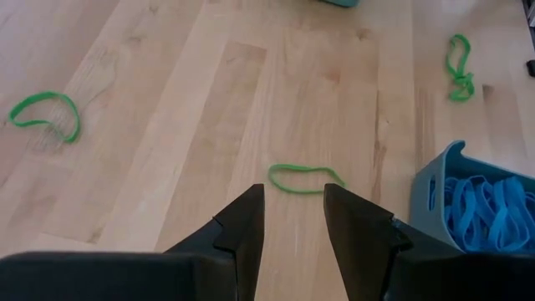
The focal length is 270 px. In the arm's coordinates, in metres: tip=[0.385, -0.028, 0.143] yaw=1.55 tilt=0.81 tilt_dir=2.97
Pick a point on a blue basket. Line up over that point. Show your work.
Blue basket: pixel (456, 165)
Spot straight below the gripper: (256, 246)
Offset right in the picture ~ 0.190 m
Offset up in the picture ~ 0.072 m
Picture right, in the arm's axes = (cos(yaw), sin(yaw)) = (cos(1.55), sin(1.55)) = (0.021, 1.000)
Picture up, in the arm's axes = (-sin(yaw), cos(yaw)) = (-1.000, 0.021)
Move = offset right * picture right + offset up * picture up = 0.190 * (0.021, 1.000) + 0.072 * (-1.000, 0.021) = (-0.068, 0.192) m
Goal = tip + move = (0.385, -0.028) + (-0.068, 0.192) = (0.317, 0.164) m
Length of the move = sqrt((-0.068)**2 + 0.192**2) = 0.204 m
Lined up already (within 0.02 m)? 0.204 >= 0.02, so no
